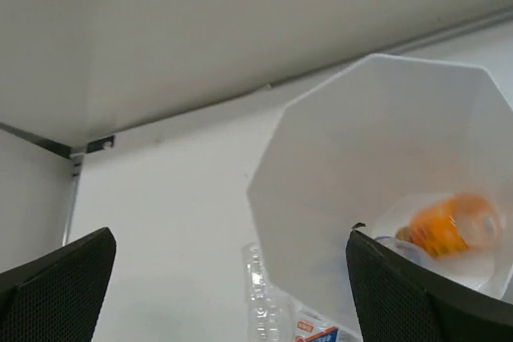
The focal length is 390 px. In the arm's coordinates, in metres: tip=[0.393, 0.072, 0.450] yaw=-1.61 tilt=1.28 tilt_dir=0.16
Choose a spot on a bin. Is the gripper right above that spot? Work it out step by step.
Bin: at (375, 137)
Going straight down, the gripper lands at: (425, 301)
Gap right in the image ≈ 0.001 m
Gap up in the image ≈ 0.152 m
Image right, in the arm's axes = (cos(yaw), sin(yaw)) = (cos(-1.61), sin(-1.61)) = (-0.039, -0.999)
Image up, in the arm's axes = (-sin(yaw), cos(yaw)) = (0.999, -0.039)
Move = gap right × image right + gap up × image up = 0.001 × (-0.039, -0.999) + 0.152 × (0.999, -0.039) = (0.152, -0.007) m
Goal = tip + move = (0.393, 0.072) + (0.152, -0.007) = (0.545, 0.065) m
Distance to move = √(0.152² + (-0.007)²) = 0.152 m
Lined up (within 0.02 m)? 0.152 ≥ 0.02, so no
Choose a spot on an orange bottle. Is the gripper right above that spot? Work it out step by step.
Orange bottle: at (449, 227)
Going straight down, the gripper lands at: (425, 301)
Gap right in the image ≈ 0.047 m
Gap up in the image ≈ 0.080 m
Image right, in the arm's axes = (cos(yaw), sin(yaw)) = (cos(-1.61), sin(-1.61)) = (-0.039, -0.999)
Image up, in the arm's axes = (-sin(yaw), cos(yaw)) = (0.999, -0.039)
Move = gap right × image right + gap up × image up = 0.047 × (-0.039, -0.999) + 0.080 × (0.999, -0.039) = (0.078, -0.050) m
Goal = tip + move = (0.393, 0.072) + (0.078, -0.050) = (0.471, 0.022) m
Distance to move = √(0.078² + (-0.050)²) = 0.093 m
Lined up (within 0.02 m)? 0.093 ≥ 0.02, so no
